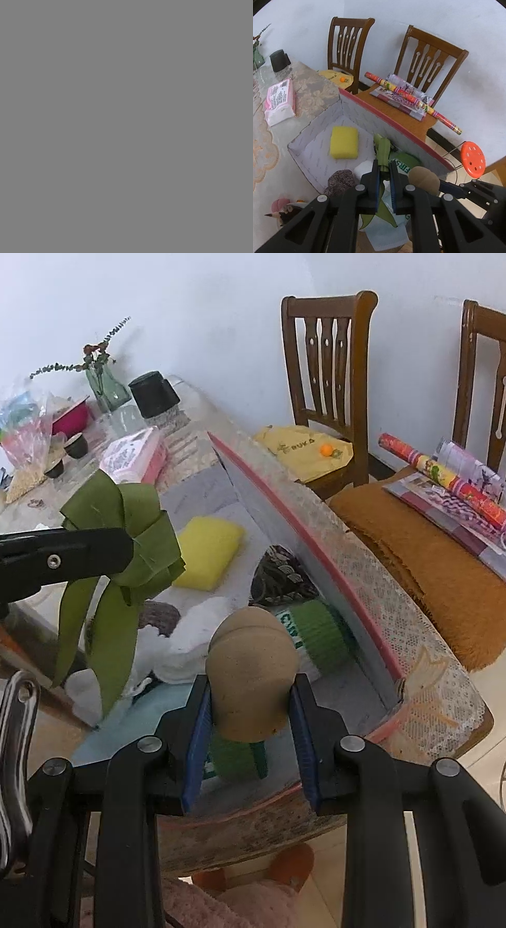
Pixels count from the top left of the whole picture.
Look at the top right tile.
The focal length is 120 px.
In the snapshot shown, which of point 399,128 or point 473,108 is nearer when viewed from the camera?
point 399,128

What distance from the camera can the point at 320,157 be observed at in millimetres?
238

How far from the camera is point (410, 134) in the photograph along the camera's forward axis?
0.193 meters

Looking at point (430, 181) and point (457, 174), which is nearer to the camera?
point (430, 181)

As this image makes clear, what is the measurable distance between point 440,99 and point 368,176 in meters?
0.957

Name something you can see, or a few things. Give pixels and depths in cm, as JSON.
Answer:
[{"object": "open box", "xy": [356, 110], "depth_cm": 25.7}]

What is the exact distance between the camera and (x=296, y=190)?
0.188 meters

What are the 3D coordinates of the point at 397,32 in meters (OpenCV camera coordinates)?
(0.131, -0.728, 0.738)

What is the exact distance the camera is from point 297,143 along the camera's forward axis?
0.709ft

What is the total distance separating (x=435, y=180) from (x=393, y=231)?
3.65 inches

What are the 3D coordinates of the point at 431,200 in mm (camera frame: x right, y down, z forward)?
(35, 49, 65)

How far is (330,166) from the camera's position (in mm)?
230

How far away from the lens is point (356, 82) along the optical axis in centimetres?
92.7

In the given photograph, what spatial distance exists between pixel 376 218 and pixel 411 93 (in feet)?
2.519

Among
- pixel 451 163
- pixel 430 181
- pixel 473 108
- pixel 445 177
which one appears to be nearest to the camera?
pixel 430 181

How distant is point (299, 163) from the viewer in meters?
0.196

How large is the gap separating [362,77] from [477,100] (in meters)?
1.129

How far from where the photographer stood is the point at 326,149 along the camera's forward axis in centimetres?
24.9
